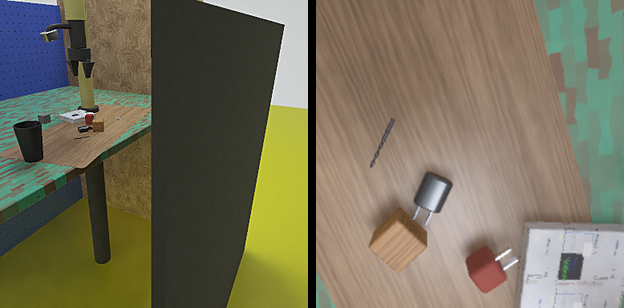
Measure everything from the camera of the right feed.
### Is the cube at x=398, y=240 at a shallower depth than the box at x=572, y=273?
yes

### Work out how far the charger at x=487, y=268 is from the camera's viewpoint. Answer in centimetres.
Estimated at 28.3 centimetres.

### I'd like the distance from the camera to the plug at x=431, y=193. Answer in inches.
The plug at x=431, y=193 sits about 11.2 inches away.

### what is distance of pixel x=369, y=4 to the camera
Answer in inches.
The camera is 10.6 inches from pixel x=369, y=4.

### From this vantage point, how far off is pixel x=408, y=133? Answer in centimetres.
That's 29.0 centimetres.

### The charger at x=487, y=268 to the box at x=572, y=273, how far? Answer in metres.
Around 0.087 metres, point to point.

